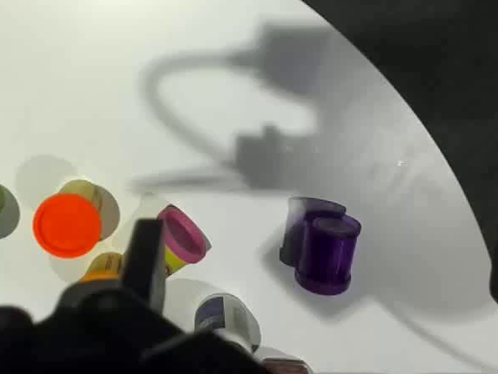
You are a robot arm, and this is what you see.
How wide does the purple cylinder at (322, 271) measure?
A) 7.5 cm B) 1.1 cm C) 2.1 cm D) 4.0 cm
D)

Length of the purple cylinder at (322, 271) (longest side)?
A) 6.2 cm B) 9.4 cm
A)

